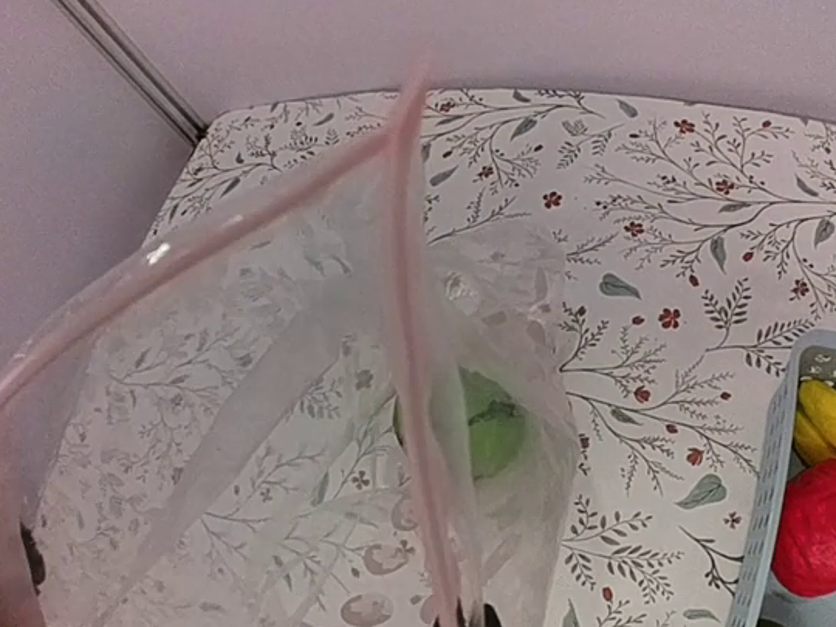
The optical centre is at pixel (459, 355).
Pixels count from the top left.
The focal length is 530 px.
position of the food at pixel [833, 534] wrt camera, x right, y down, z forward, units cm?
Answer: (19.2, 9.2, 21.3)
